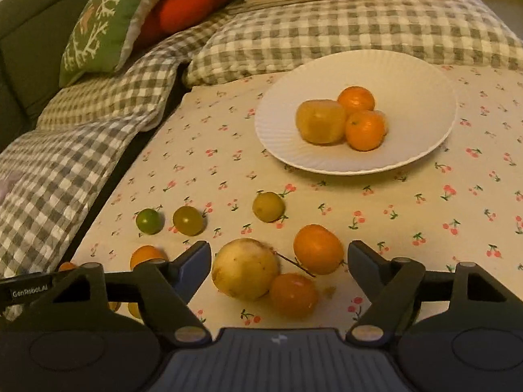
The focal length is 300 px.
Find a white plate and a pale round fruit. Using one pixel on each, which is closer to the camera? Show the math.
White plate: pixel (414, 92), depth ≈ 30.0 cm
Pale round fruit: pixel (245, 268), depth ≈ 21.2 cm
Compare the depths: 21.2 < 30.0
Answer: pale round fruit
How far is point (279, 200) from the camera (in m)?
0.27
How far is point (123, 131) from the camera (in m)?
0.40
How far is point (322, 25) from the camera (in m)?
0.41
